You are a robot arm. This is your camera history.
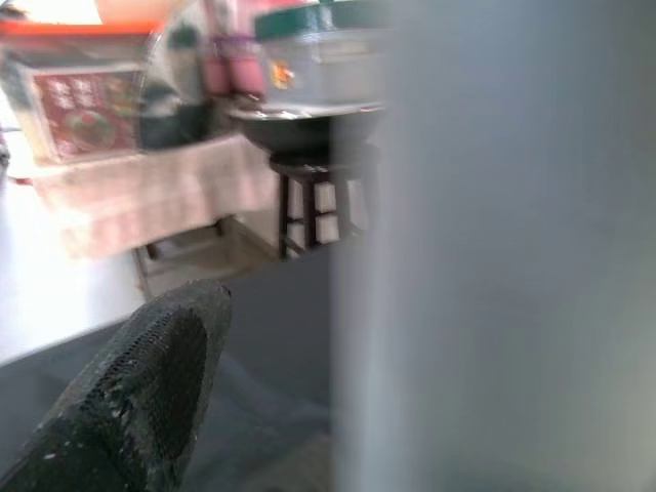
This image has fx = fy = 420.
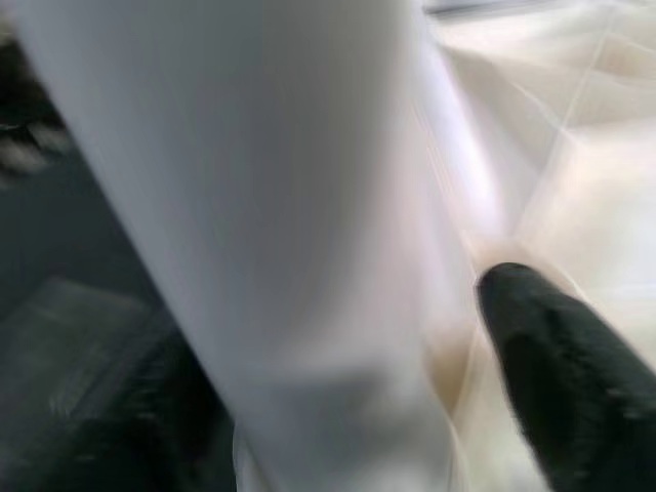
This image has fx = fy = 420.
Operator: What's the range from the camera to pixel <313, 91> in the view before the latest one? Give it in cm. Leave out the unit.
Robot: 85.7
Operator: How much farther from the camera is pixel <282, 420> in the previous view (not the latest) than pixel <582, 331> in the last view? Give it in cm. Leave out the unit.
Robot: 20.4
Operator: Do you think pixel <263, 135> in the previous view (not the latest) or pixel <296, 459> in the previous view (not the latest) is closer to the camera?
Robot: pixel <296, 459> in the previous view (not the latest)
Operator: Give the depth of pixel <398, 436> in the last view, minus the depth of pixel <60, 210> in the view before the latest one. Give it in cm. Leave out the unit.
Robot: -77.5
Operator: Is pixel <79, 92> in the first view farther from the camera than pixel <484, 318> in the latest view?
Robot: Yes
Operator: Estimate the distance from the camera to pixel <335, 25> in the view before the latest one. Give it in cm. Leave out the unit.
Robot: 80.3
